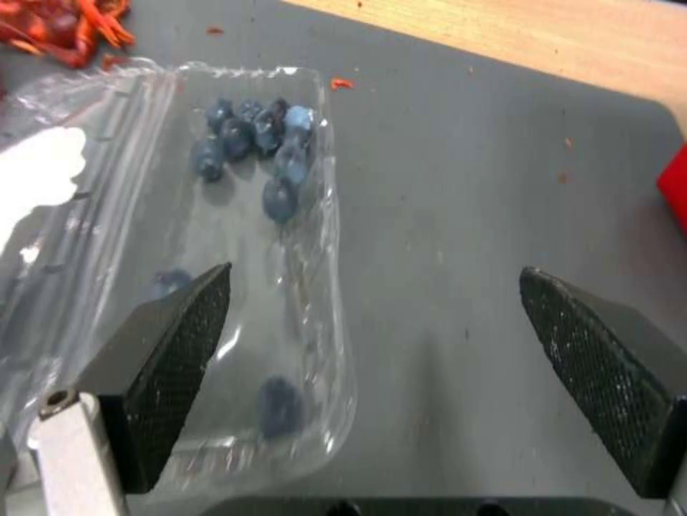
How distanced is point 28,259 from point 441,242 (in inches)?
8.03

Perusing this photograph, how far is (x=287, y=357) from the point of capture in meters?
0.16

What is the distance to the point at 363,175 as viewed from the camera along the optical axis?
9.23 inches

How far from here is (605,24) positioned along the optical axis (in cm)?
40.9

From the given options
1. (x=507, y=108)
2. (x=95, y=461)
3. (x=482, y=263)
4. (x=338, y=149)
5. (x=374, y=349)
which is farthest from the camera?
(x=507, y=108)

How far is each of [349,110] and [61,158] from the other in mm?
185

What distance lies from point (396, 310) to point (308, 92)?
16.9cm

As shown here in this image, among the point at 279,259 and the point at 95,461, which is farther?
the point at 279,259

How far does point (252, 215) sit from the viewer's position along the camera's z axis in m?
0.21

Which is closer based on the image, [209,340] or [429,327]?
[209,340]

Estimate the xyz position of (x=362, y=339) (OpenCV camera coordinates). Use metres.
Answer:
(0.009, 0.029, 0.172)

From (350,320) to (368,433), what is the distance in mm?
43

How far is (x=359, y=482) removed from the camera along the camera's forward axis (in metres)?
0.14

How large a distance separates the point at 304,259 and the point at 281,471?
0.08 m

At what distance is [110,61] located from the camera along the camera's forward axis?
28.4cm

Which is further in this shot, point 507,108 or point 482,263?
point 507,108

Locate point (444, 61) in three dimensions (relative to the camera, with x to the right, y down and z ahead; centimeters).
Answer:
(9.6, -14.2, 32.8)

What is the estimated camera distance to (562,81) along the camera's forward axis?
0.33 metres

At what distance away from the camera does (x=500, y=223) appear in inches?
8.67

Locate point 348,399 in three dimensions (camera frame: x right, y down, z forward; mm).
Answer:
(2, 46, 156)

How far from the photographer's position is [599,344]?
3.28 inches

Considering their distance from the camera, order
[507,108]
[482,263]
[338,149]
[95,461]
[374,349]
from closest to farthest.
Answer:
[95,461]
[374,349]
[482,263]
[338,149]
[507,108]

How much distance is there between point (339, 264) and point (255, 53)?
0.652ft
